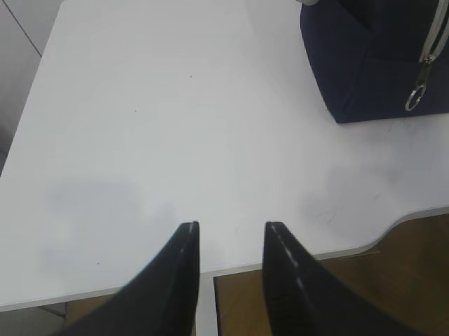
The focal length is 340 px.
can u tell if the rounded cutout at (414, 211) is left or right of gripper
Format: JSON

{"estimate": "right"}

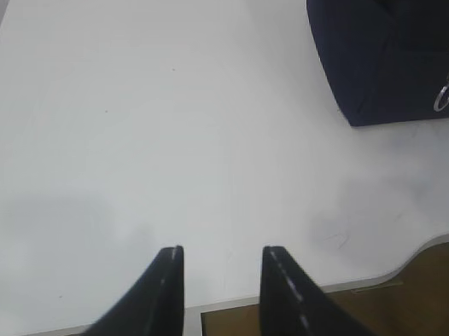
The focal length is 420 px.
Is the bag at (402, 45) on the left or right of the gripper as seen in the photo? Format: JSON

{"estimate": "right"}

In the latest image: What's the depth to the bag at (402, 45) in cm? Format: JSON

{"estimate_cm": 31.5}

